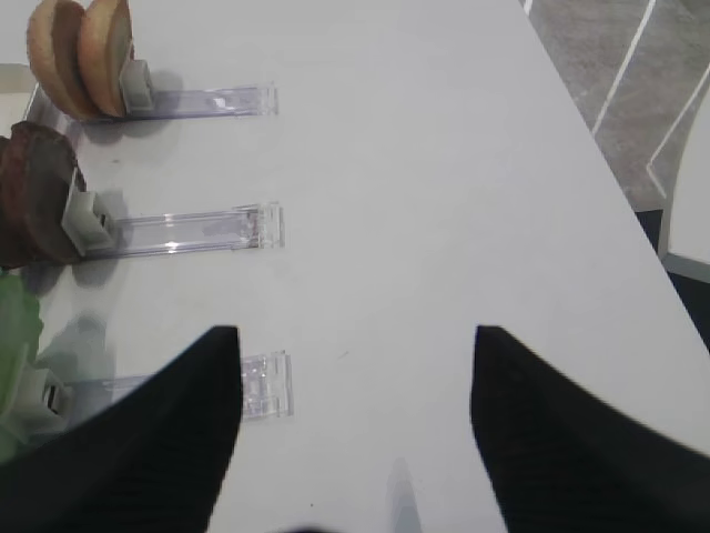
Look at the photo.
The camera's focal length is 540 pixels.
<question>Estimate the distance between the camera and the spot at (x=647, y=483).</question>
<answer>approximately 6.2 centimeters</answer>
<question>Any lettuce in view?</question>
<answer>yes</answer>
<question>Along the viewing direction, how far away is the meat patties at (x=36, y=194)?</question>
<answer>approximately 28.9 centimeters</answer>
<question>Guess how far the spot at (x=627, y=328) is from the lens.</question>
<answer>approximately 34.3 centimeters</answer>
